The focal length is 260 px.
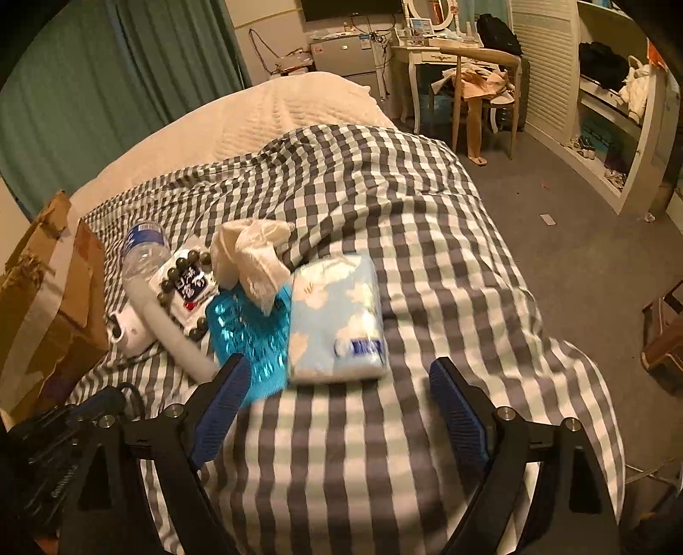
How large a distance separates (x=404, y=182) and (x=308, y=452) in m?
0.217

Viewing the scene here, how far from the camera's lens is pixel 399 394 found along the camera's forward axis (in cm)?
12.2

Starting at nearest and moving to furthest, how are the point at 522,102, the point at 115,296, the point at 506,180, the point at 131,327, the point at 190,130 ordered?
the point at 131,327
the point at 115,296
the point at 190,130
the point at 506,180
the point at 522,102

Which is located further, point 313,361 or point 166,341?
point 166,341

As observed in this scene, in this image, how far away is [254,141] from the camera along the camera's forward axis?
33.3 cm

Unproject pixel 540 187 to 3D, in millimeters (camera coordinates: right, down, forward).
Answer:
(1164, -577, 1132)

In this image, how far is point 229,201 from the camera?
0.282 m

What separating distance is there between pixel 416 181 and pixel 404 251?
87 mm

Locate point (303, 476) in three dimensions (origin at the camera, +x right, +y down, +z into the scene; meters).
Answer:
(-0.018, 0.088, 0.098)

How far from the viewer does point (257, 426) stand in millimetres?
126

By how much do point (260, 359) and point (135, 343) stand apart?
13.0cm

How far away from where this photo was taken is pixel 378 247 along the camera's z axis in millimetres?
189

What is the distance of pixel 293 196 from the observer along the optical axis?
0.744 feet

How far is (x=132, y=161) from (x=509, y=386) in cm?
69.4

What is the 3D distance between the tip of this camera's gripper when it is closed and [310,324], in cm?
2.8

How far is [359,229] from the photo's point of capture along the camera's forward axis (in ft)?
0.656

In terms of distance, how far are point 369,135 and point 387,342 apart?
0.216 m

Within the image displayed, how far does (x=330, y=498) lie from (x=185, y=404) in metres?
0.071

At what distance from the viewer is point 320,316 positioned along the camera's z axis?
144mm

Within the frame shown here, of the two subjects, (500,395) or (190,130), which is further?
(190,130)

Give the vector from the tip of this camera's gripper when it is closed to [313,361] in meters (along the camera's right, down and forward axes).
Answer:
(-0.016, 0.002, 0.003)

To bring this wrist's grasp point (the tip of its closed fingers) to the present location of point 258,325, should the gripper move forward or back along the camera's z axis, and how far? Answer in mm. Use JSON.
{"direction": "forward", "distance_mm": 42}

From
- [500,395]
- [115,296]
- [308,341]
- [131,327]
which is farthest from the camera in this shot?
[115,296]

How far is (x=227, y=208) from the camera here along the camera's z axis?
0.278m

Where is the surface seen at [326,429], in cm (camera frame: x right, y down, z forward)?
(-0.7, 7.1, 11.8)

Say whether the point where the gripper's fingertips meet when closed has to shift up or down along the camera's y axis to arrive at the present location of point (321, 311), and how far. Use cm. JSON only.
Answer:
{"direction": "up", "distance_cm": 2.3}

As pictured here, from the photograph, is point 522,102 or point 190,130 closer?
point 190,130
